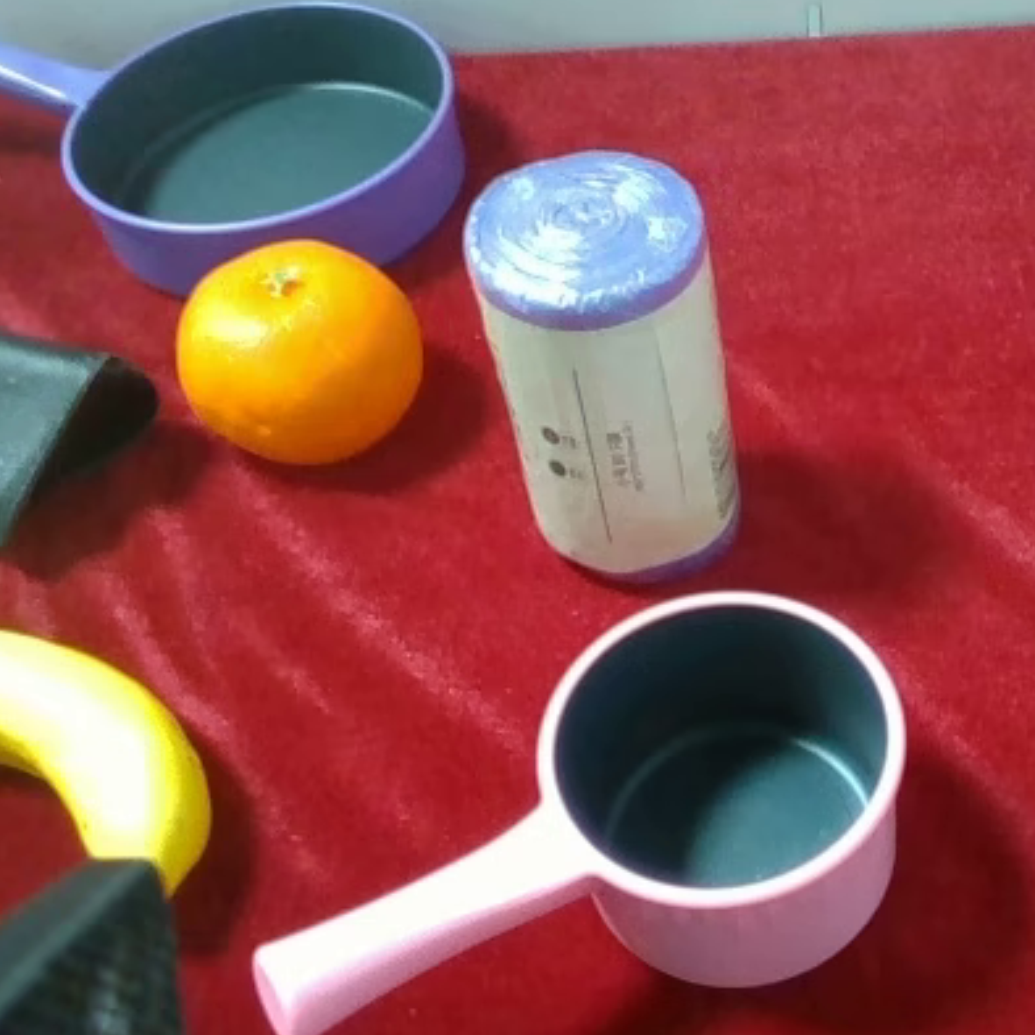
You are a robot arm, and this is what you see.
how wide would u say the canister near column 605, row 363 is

Best guess: 6.0 centimetres.

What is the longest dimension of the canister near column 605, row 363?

My estimate is 12.1 centimetres.

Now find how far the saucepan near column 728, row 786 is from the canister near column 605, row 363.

I get 11.7 centimetres.

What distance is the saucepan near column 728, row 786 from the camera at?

About 42.3 centimetres from the camera.

